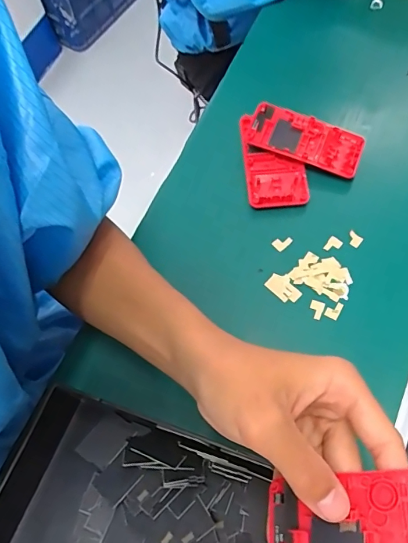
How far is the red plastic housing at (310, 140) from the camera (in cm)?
45.4
